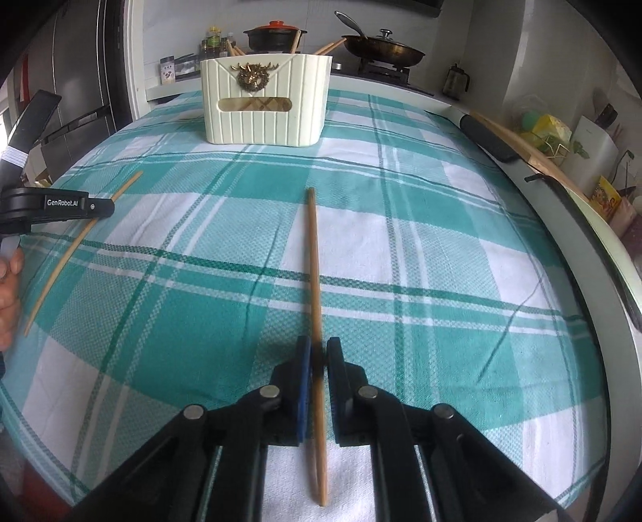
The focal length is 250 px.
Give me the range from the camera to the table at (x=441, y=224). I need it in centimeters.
The table at (x=441, y=224) sits about 21.1 cm away.
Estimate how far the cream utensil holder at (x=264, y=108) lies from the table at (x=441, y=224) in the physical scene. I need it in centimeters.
I get 24.1 cm.
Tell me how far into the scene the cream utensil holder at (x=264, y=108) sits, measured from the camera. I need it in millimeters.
Estimated at 243 mm.
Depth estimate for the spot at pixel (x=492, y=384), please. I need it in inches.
It's 4.7 in away.
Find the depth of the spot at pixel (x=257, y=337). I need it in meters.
Looks like 0.130 m.
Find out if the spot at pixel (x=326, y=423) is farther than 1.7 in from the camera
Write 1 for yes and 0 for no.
1
